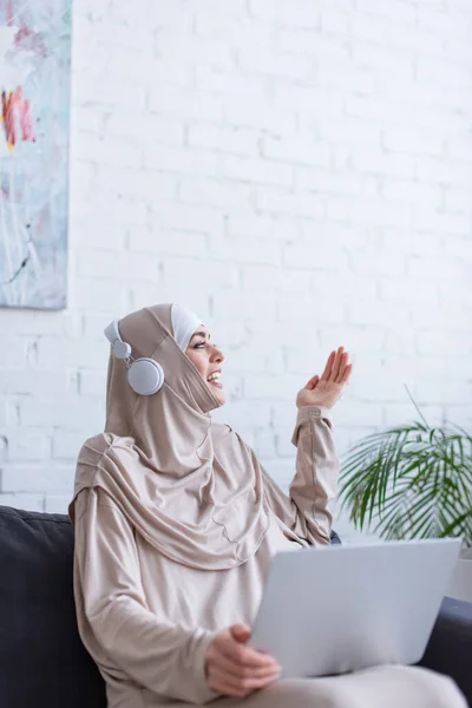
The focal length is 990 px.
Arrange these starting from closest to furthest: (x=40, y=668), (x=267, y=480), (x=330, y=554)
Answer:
(x=330, y=554), (x=40, y=668), (x=267, y=480)

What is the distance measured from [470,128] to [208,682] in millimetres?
2191

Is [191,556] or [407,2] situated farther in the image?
[407,2]

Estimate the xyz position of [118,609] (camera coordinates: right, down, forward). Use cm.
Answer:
(-20, 44, 171)

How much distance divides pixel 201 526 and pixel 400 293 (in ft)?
4.33

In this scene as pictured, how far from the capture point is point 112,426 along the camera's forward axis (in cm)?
208

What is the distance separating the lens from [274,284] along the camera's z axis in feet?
9.32

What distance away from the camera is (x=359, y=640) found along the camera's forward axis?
5.15 ft

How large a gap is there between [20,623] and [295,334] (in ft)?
4.23

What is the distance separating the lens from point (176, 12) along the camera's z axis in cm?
272

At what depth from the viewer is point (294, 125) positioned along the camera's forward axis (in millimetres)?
2885

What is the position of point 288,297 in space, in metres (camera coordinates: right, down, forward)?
(0.15, -0.16, 2.86)

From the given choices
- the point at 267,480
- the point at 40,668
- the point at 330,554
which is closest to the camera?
the point at 330,554

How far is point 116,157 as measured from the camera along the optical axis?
2637 millimetres

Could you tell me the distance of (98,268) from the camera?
2607mm

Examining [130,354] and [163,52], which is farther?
[163,52]

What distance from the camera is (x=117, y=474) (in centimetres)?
190

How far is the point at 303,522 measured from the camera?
2266 mm

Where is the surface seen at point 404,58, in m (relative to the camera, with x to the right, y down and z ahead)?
(0.52, -0.91, 3.06)

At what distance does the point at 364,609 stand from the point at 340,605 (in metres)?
0.05

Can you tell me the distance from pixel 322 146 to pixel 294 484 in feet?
3.65

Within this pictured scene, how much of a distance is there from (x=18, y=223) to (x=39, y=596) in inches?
39.2

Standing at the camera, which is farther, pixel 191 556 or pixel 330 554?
pixel 191 556
